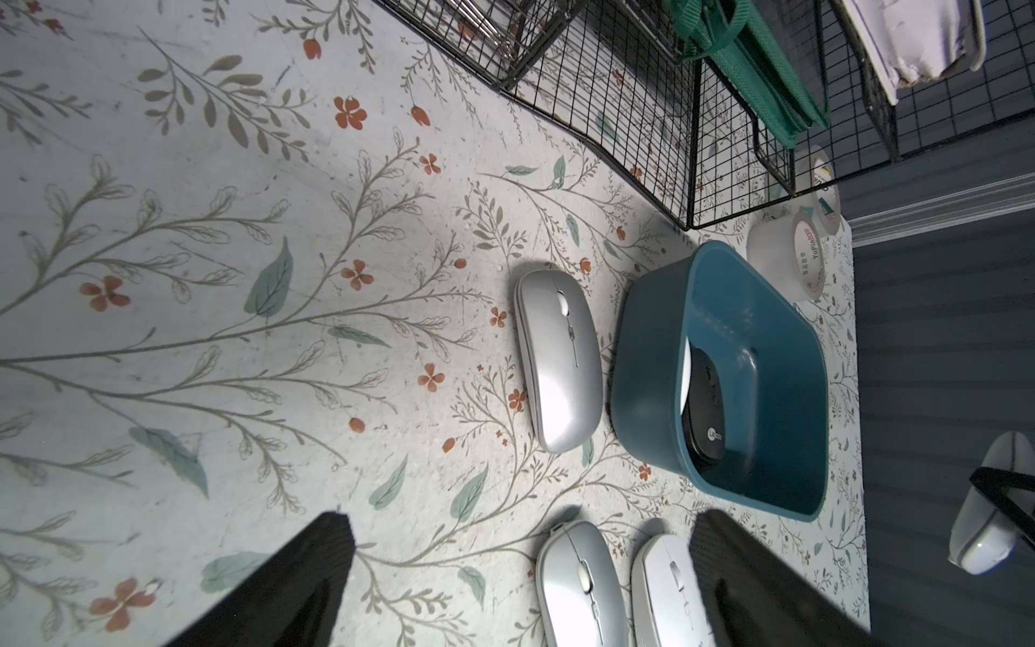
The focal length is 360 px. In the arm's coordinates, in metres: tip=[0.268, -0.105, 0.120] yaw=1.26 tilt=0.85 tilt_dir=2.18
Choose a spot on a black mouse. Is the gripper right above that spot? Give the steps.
Black mouse: pixel (702, 412)
Where the gripper would land: (394, 463)
Gap right in the picture ≈ 0.232 m
Gap up in the picture ≈ 0.017 m
Picture right, in the arm's axes = (cos(yaw), sin(yaw)) = (cos(1.26), sin(1.26)) = (0.306, 0.952)
Picture up, in the arm's axes = (-sin(yaw), cos(yaw)) = (-0.952, 0.306)
Move = gap right * picture right + gap up * picture up = 0.232 * (0.306, 0.952) + 0.017 * (-0.952, 0.306) = (0.055, 0.226) m
Target = tip + move = (0.268, -0.105) + (0.055, 0.226) = (0.323, 0.121) m
Length of the move = sqrt(0.055^2 + 0.226^2) = 0.233 m
Lined up (within 0.02 m)? 0.233 >= 0.02, so no
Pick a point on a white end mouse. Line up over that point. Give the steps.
White end mouse: pixel (670, 621)
Where the gripper would land: (394, 463)
Gap right in the picture ≈ 0.187 m
Gap up in the picture ≈ -0.114 m
Picture right, in the arm's axes = (cos(yaw), sin(yaw)) = (cos(1.26), sin(1.26)) = (0.306, 0.952)
Picture up, in the arm's axes = (-sin(yaw), cos(yaw)) = (-0.952, 0.306)
Move = gap right * picture right + gap up * picture up = 0.187 * (0.306, 0.952) + (-0.114) * (-0.952, 0.306) = (0.166, 0.143) m
Target = tip + move = (0.268, -0.105) + (0.166, 0.143) = (0.434, 0.038) m
Length of the move = sqrt(0.166^2 + 0.143^2) = 0.219 m
Lined up already (within 0.02 m)? 0.219 >= 0.02, so no
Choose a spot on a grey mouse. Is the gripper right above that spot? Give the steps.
Grey mouse: pixel (558, 344)
Where the gripper would land: (394, 463)
Gap right in the picture ≈ 0.088 m
Gap up in the picture ≈ 0.060 m
Picture right, in the arm's axes = (cos(yaw), sin(yaw)) = (cos(1.26), sin(1.26)) = (0.306, 0.952)
Picture up, in the arm's axes = (-sin(yaw), cos(yaw)) = (-0.952, 0.306)
Move = gap right * picture right + gap up * picture up = 0.088 * (0.306, 0.952) + 0.060 * (-0.952, 0.306) = (-0.030, 0.102) m
Target = tip + move = (0.268, -0.105) + (-0.030, 0.102) = (0.238, -0.003) m
Length of the move = sqrt((-0.030)^2 + 0.102^2) = 0.106 m
Lined up (within 0.02 m)? 0.106 >= 0.02, so no
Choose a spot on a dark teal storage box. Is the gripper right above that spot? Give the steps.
Dark teal storage box: pixel (706, 300)
Where the gripper would land: (394, 463)
Gap right in the picture ≈ 0.265 m
Gap up in the picture ≈ 0.108 m
Picture right, in the arm's axes = (cos(yaw), sin(yaw)) = (cos(1.26), sin(1.26)) = (0.306, 0.952)
Picture up, in the arm's axes = (-sin(yaw), cos(yaw)) = (-0.952, 0.306)
Move = gap right * picture right + gap up * picture up = 0.265 * (0.306, 0.952) + 0.108 * (-0.952, 0.306) = (-0.022, 0.285) m
Target = tip + move = (0.268, -0.105) + (-0.022, 0.285) = (0.246, 0.180) m
Length of the move = sqrt((-0.022)^2 + 0.285^2) = 0.286 m
Lined up (within 0.02 m)? 0.286 >= 0.02, so no
